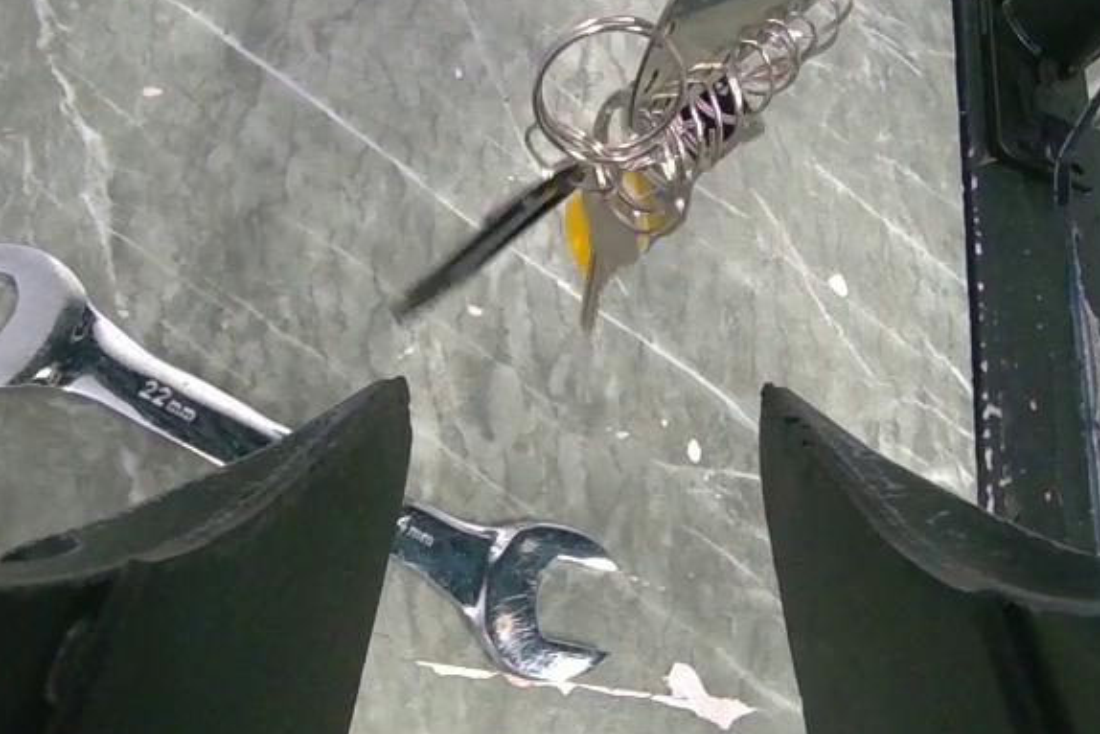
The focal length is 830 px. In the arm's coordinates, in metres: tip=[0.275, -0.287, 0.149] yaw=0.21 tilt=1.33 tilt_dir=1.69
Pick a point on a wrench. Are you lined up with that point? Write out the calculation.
Wrench: pixel (58, 347)
Spot straight below the gripper: (457, 515)
Offset right in the picture ~ -0.120 m
Offset up in the picture ~ 0.037 m
Picture right, in the arm's axes = (cos(yaw), sin(yaw)) = (cos(0.21), sin(0.21)) = (0.978, 0.208)
Picture up, in the arm's axes = (-sin(yaw), cos(yaw)) = (-0.208, 0.978)
Move = offset right * picture right + offset up * picture up = -0.120 * (0.978, 0.208) + 0.037 * (-0.208, 0.978) = (-0.125, 0.011) m
Goal = tip + move = (0.275, -0.287) + (-0.125, 0.011) = (0.150, -0.276) m
Length of the move = sqrt((-0.125)**2 + 0.011**2) = 0.125 m
Lined up (within 0.02 m)? 0.125 >= 0.02, so no
